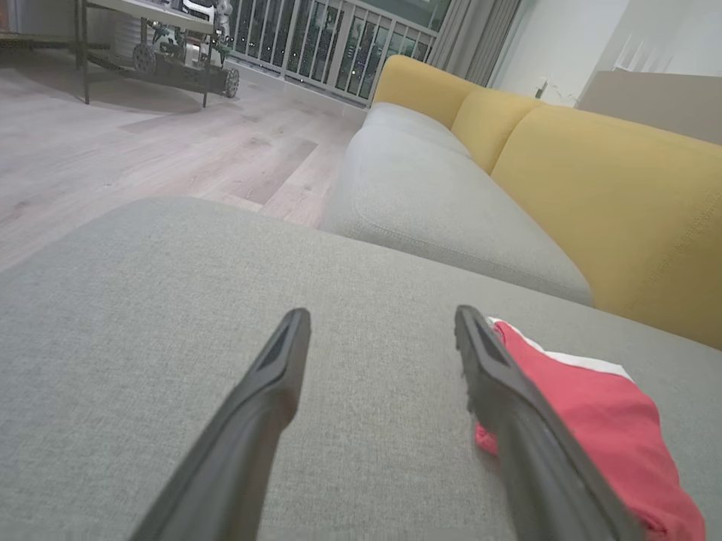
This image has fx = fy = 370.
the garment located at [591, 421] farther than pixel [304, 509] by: 5.0 cm
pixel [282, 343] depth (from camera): 9.3 cm
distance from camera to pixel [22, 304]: 25.8 cm
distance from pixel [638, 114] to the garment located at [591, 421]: 152.4 cm
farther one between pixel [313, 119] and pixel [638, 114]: pixel [313, 119]
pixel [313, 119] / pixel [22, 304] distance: 311.2 cm
